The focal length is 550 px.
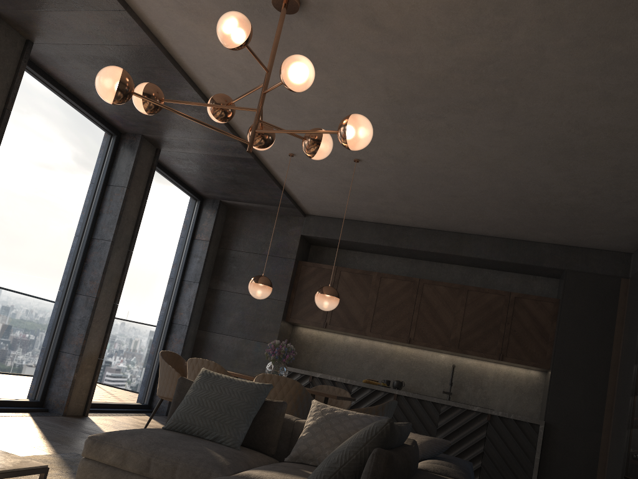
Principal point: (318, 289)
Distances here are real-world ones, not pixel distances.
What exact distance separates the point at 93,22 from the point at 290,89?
1963 mm

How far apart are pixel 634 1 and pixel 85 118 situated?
15.6 feet

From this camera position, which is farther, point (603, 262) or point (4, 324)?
point (603, 262)

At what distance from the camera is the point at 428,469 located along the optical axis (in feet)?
8.05

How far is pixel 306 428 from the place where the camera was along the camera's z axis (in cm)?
331

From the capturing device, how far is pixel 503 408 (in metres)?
6.87

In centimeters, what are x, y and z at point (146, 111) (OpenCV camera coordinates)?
(-105, -109, 335)

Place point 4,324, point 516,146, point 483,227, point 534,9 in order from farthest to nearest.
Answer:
point 483,227, point 4,324, point 516,146, point 534,9

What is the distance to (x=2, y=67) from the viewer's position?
4241mm

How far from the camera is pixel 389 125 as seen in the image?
4624 millimetres

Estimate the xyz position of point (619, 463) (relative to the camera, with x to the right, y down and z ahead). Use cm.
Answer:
(299, 173, 547)

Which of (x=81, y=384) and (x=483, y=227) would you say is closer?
(x=81, y=384)

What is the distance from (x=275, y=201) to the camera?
7.22 meters

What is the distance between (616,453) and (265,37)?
5.18 meters

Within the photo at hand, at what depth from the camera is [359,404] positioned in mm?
6806

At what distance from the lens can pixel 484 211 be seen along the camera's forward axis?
610cm

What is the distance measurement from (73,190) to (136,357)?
231cm

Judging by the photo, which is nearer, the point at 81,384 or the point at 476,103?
the point at 476,103

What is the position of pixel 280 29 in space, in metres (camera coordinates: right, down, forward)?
(-0.23, -1.57, 3.31)

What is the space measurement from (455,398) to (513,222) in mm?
2339

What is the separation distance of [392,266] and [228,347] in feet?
8.26

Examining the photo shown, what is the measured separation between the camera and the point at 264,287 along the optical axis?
5349 millimetres

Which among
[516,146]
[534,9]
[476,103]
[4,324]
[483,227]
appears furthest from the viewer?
[483,227]
